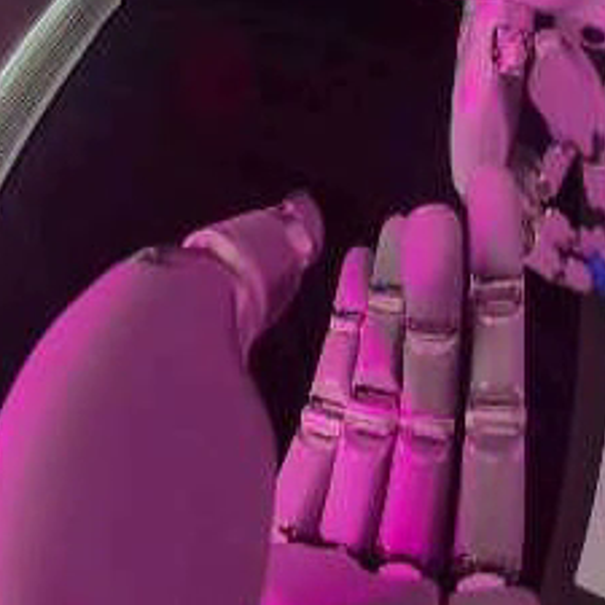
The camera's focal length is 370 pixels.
Is the spot at pixel x=318, y=87 less than 500 millimeters out from the lens? Answer in JSON. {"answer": false}
I'd like the distance from the camera to the spot at pixel x=302, y=28. (in mm) Answer in JSON. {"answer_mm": 1032}
Q: distance between the spot at pixel x=307, y=12 and the spot at pixel x=151, y=170 (mm)? Answer in JSON. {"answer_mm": 651}
